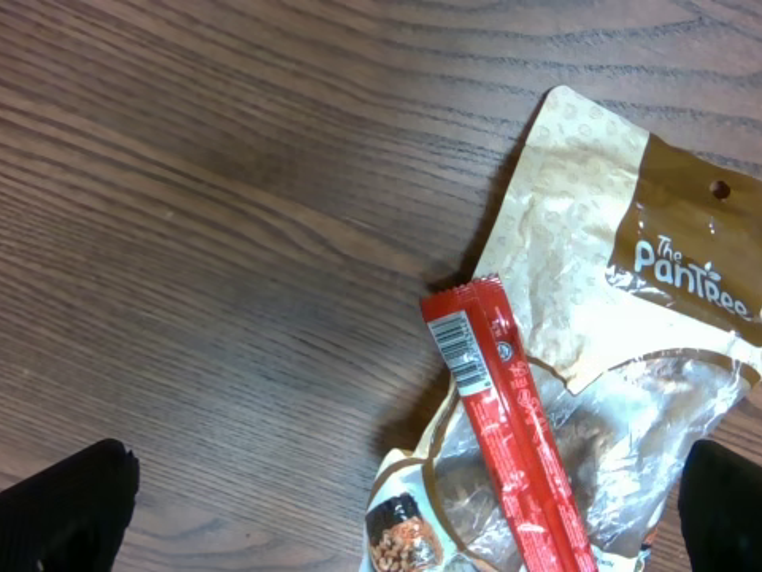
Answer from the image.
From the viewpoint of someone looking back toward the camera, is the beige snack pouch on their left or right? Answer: left
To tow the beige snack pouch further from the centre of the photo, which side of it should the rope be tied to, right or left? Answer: right
